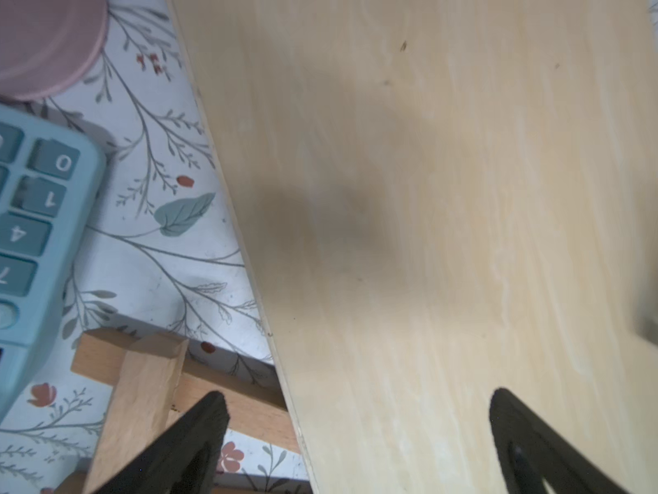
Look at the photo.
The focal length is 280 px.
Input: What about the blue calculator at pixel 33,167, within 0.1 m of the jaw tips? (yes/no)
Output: No
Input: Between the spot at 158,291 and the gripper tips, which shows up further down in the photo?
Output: The gripper tips
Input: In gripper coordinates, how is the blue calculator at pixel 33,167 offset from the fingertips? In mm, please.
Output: 144 to the left, 62 up and 64 forward
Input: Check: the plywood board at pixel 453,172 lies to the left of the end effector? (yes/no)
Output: No
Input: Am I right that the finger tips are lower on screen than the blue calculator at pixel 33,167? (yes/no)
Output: Yes
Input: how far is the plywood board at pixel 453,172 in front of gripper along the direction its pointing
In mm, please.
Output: 93
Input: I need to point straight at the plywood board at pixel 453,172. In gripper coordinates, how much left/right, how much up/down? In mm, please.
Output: 54 to the right and 53 up
